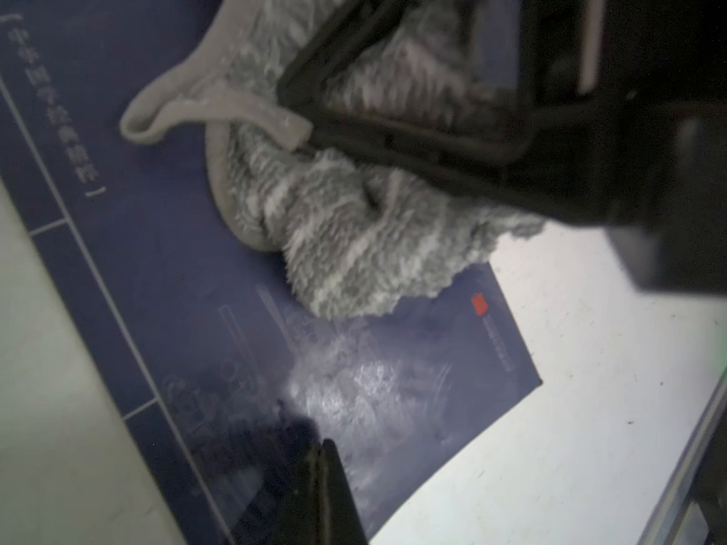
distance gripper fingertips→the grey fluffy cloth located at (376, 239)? 6.3 cm.
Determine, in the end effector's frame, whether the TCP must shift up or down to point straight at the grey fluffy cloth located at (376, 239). Up.
